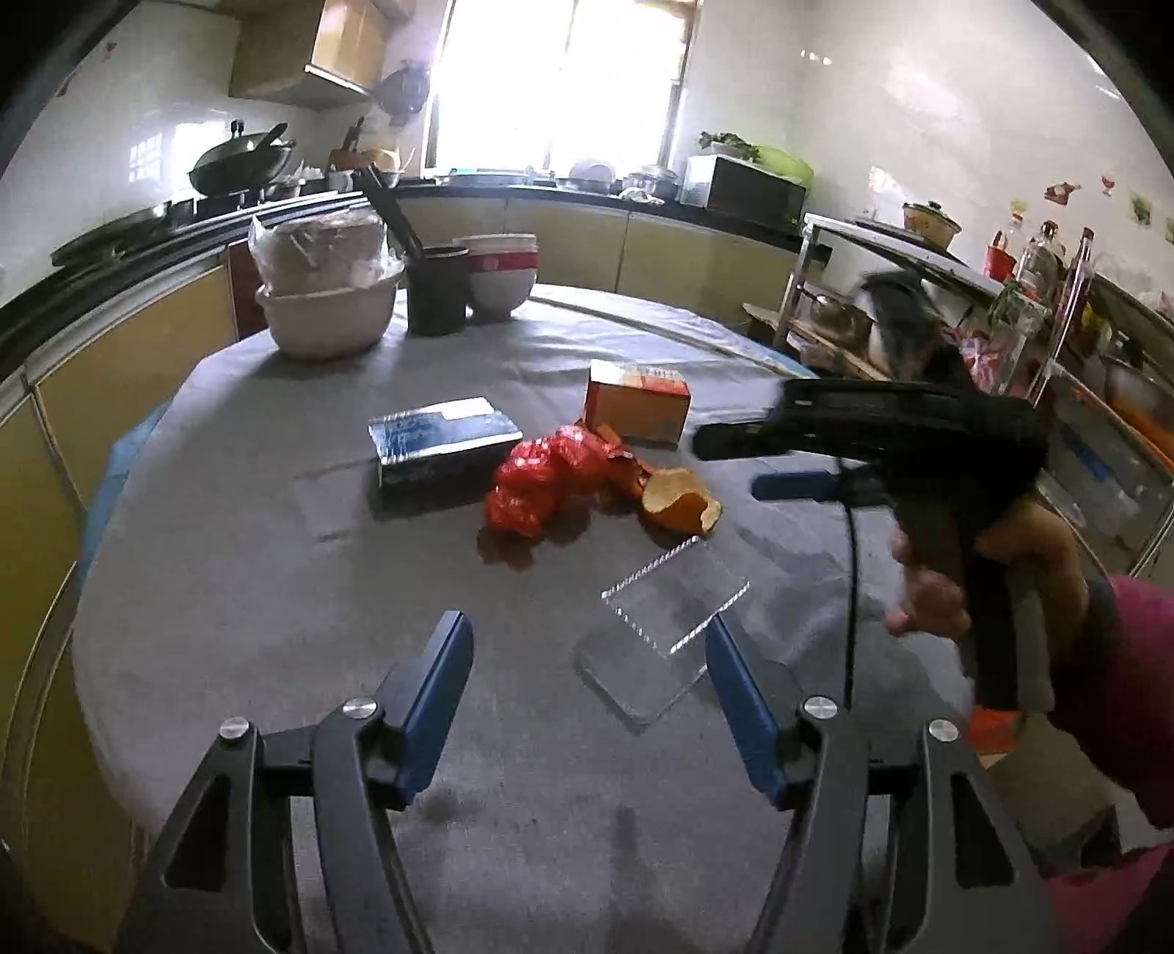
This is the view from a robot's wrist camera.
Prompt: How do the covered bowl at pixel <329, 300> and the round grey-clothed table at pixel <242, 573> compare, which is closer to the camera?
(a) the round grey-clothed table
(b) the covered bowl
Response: a

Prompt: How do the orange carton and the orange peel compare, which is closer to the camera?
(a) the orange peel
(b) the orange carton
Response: a

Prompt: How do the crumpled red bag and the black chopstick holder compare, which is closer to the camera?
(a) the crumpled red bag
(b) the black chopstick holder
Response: a

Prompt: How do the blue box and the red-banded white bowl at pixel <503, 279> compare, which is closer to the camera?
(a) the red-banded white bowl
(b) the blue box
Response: b

